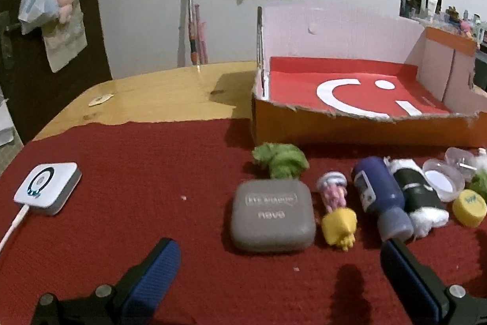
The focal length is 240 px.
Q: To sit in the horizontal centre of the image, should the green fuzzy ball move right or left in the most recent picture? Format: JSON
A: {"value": "left"}
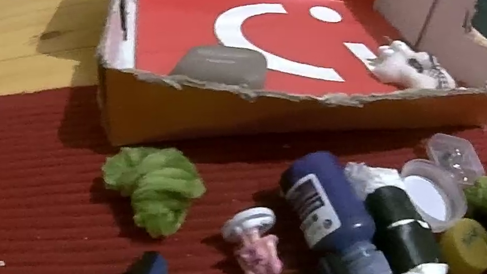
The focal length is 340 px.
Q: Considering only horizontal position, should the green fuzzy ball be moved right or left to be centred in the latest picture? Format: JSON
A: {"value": "right"}
